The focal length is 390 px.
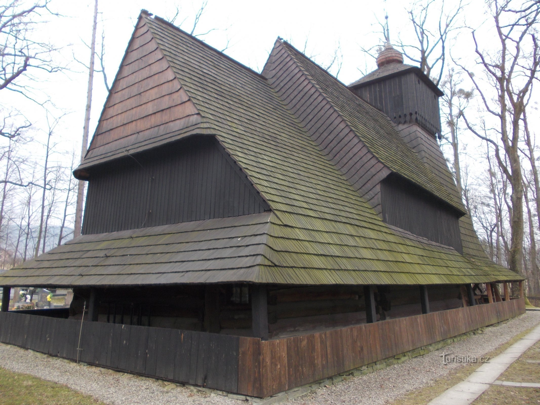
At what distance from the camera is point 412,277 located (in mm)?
8156

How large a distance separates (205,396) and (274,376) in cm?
102

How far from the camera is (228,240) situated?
6.10 meters

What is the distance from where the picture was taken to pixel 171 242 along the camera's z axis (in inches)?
278

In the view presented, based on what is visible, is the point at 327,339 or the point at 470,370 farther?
the point at 470,370

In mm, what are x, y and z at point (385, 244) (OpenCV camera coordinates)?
(2550, 933, 8656)

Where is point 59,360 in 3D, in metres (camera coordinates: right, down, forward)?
(-4.06, 3.05, 7.58)

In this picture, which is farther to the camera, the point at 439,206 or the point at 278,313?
the point at 439,206

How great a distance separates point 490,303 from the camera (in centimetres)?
1377

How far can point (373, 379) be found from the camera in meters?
6.63

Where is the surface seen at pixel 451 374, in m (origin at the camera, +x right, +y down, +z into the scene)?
(3.29, 3.12, 7.12)

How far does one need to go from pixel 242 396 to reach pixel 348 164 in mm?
7191

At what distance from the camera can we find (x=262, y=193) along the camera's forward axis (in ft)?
21.6

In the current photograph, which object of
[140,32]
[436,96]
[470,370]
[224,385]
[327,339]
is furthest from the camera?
[436,96]

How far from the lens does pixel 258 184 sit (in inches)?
265

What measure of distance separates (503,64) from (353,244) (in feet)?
60.1

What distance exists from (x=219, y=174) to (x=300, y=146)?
3.53 m

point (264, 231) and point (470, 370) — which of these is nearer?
point (264, 231)

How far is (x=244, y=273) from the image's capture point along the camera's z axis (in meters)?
4.98

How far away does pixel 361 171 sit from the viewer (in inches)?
410

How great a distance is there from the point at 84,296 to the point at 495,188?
114 ft

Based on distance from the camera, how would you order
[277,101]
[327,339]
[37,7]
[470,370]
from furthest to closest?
[37,7]
[277,101]
[470,370]
[327,339]

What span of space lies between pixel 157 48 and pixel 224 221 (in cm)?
514
